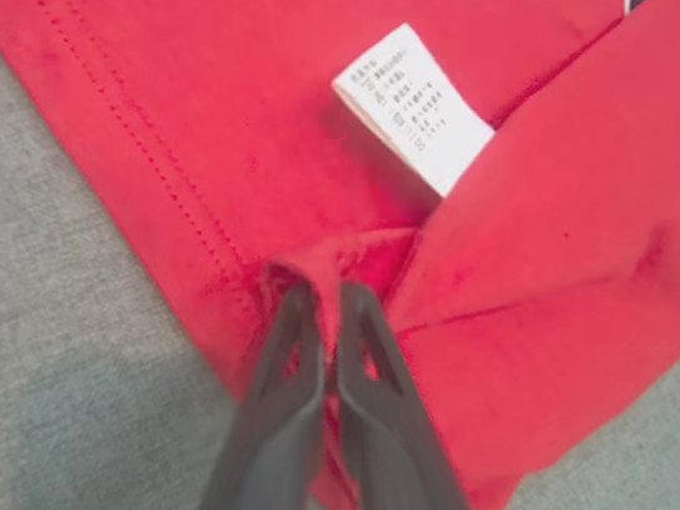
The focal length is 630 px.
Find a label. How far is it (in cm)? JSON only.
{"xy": [413, 107], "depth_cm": 13.1}
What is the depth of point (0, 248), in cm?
11.2
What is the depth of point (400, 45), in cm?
13.2
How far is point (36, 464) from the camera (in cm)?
10.7
